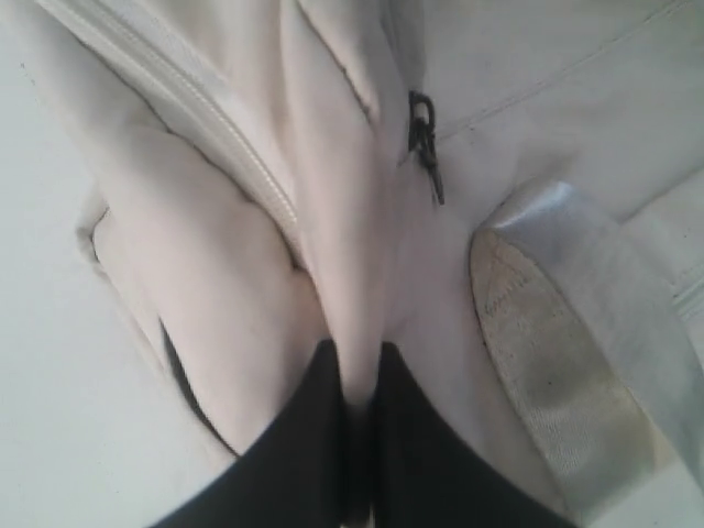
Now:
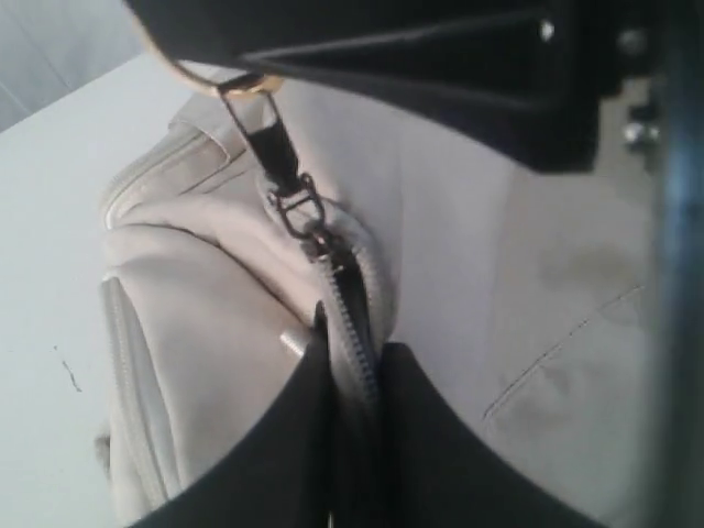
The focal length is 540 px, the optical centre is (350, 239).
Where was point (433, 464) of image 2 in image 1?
on the gripper
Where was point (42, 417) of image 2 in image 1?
[34, 120]
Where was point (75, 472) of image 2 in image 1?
[72, 173]
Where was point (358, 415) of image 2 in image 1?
moved
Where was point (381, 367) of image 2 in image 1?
on the gripper
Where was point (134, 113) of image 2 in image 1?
out of view
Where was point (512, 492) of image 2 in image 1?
on the gripper
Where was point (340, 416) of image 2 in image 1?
moved
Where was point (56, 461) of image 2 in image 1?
[51, 162]
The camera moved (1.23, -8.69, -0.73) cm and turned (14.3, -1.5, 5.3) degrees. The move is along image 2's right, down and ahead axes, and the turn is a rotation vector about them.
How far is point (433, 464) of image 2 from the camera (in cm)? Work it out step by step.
In image 1: it moves with the camera, so can't triangulate
Depth by eye ≈ 7.3 cm
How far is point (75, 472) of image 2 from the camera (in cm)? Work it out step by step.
In image 1: (72, 173)
Lens distortion: small
With the camera's turn undone = (72, 173) rotated by (-14.3, 1.5, -5.3) degrees = (89, 334)
Shift in y = 334 − 472 = -138 px
Pixels from centre = 334 − 239 = 95 px
Depth = (focal length × move down − pixels from centre × move ahead) / shift = (540 × (-8.69) − 95 × (-0.73)) / (-138) = (-4692.6 − (-69.35)) / (-138) = -4623.25 / (-138) = 33.5 cm
